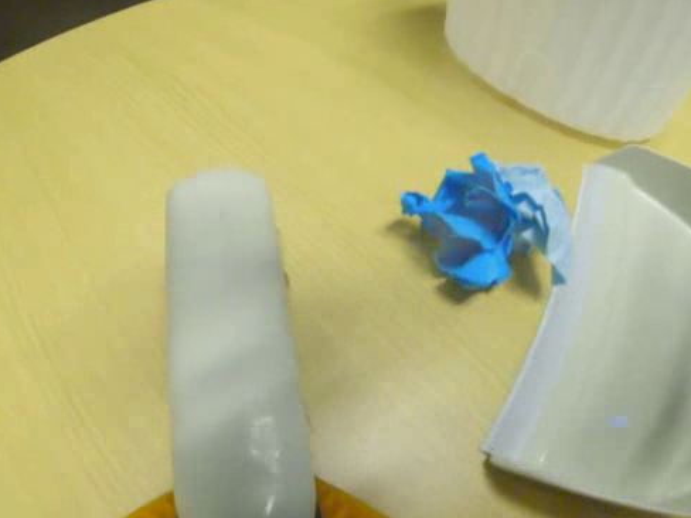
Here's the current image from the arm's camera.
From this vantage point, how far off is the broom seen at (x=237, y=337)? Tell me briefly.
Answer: Estimated at 12.5 cm.
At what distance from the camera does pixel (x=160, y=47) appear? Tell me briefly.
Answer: Close to 28.7 cm.
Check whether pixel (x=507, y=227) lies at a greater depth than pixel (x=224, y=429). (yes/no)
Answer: yes
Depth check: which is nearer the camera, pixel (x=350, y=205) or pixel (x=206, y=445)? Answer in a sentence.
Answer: Pixel (x=206, y=445) is closer.
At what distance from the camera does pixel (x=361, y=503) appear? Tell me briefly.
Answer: Approximately 12.1 cm.
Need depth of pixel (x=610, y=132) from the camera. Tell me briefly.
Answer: 25.6 cm.
